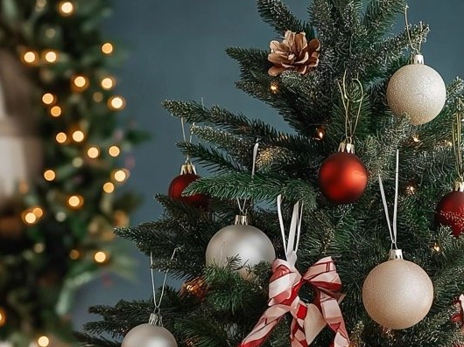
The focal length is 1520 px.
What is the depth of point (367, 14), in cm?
160.2
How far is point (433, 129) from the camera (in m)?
1.606
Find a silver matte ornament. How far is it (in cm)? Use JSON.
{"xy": [397, 293], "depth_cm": 143.3}
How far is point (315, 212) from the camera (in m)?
1.537
